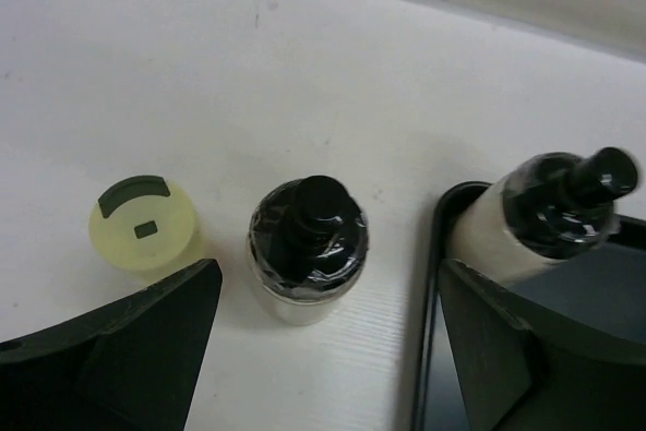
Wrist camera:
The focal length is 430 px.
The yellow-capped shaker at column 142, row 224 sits 7.6 in from the camera.
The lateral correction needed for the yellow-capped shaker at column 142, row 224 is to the left.
